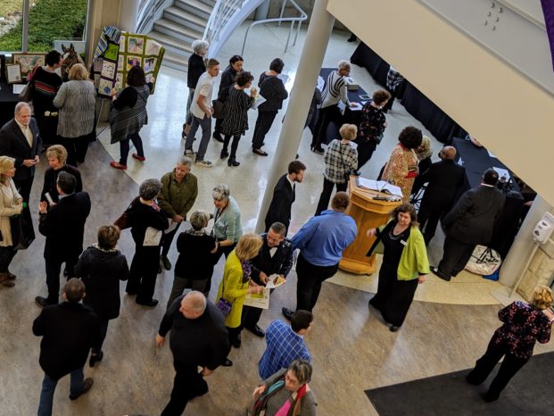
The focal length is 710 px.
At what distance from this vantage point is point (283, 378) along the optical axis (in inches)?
201

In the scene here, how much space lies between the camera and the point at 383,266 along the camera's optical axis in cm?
756

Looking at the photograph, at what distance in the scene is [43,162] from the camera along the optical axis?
29.5 feet

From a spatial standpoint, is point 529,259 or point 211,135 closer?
point 529,259

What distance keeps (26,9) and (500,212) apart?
662 centimetres

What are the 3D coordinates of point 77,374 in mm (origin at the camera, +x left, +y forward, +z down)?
(1632, 5778, 1355)

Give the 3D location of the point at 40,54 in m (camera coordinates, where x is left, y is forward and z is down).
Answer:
(3.20, 9.35, -2.08)

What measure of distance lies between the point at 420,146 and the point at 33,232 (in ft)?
15.5

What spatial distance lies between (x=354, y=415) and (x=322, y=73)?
6.26 metres

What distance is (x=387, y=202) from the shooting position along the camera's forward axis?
7898 mm

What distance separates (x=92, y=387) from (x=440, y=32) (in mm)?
4111

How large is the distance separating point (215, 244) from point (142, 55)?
13.4 ft

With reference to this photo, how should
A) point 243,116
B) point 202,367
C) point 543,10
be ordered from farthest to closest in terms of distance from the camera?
point 243,116, point 202,367, point 543,10

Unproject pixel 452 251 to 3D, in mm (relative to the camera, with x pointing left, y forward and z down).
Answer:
(-2061, 8520, 502)

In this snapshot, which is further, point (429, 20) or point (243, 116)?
point (243, 116)

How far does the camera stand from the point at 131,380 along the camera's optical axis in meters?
6.30

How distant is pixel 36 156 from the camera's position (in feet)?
24.1

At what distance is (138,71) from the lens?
8.52 metres

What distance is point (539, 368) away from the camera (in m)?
7.82

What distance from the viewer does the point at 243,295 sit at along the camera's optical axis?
6184 millimetres

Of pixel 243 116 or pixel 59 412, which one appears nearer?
pixel 59 412

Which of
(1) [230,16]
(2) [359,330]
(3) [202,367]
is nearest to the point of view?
(3) [202,367]

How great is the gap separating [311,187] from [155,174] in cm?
220
